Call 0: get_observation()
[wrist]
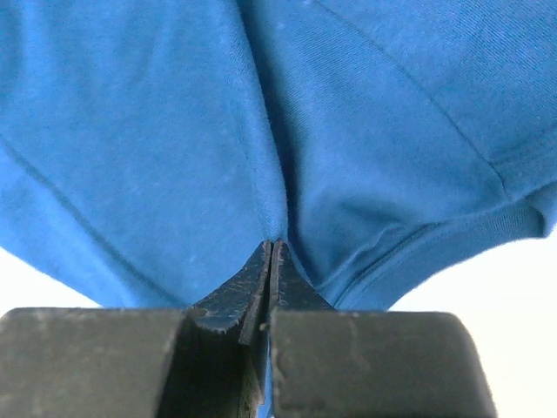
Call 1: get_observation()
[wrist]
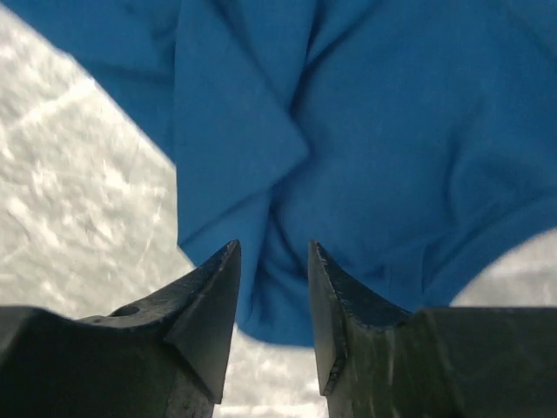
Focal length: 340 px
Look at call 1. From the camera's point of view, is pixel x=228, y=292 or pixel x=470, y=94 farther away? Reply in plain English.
Pixel x=470, y=94 lies farther out.
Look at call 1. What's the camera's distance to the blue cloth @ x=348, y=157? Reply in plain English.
205 millimetres.
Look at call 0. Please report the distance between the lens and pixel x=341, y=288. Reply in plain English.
It's roughly 177 millimetres from the lens.
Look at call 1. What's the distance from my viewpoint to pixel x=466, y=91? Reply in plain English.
It's 188 millimetres away.
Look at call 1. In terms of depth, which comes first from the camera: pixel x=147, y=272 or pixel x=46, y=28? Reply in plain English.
That would be pixel x=46, y=28.
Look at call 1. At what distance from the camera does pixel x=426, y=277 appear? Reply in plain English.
About 229 millimetres.
